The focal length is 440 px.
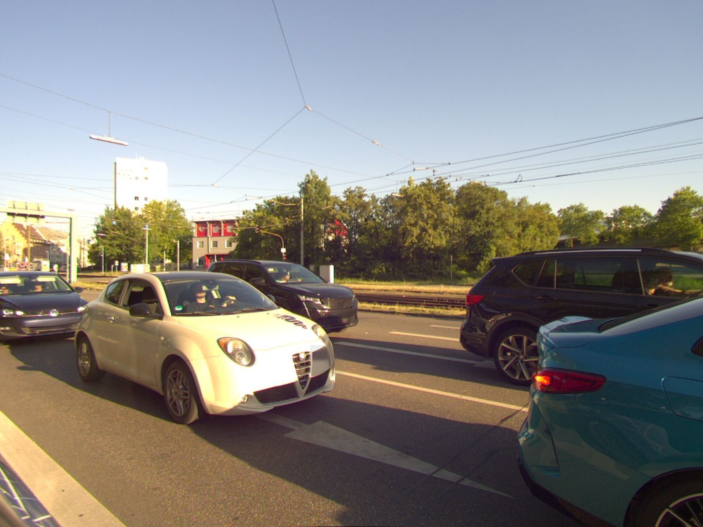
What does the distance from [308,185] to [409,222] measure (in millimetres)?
20569

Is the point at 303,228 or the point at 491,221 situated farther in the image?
the point at 303,228

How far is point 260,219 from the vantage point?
7006cm

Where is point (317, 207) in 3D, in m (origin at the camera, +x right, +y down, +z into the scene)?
(-4.89, -7.77, 62.58)

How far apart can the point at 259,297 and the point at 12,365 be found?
4.49 metres

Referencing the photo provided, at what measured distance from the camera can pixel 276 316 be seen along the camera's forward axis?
15.9 feet

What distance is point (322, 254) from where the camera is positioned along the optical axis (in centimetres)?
5883

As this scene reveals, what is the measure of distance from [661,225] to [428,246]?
5302 centimetres

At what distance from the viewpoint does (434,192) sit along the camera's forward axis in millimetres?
48504

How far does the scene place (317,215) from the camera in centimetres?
6363

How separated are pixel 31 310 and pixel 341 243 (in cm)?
5133

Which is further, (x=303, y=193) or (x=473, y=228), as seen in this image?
(x=303, y=193)

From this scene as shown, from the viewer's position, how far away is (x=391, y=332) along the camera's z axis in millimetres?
10200

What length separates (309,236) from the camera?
63.1 m

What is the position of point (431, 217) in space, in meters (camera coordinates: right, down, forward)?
(8.55, -4.82, 46.68)

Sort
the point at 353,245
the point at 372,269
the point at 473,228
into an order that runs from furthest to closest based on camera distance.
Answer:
1. the point at 353,245
2. the point at 372,269
3. the point at 473,228

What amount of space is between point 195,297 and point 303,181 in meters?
58.8

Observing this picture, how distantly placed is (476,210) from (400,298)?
93.6 feet

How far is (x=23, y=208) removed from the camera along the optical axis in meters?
36.0

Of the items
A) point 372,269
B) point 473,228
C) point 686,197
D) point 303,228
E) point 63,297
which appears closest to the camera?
point 63,297

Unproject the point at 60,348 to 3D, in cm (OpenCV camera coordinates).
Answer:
(-565, 160, 856)

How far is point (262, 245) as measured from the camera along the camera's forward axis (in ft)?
206

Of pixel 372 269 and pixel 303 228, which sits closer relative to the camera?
pixel 372 269
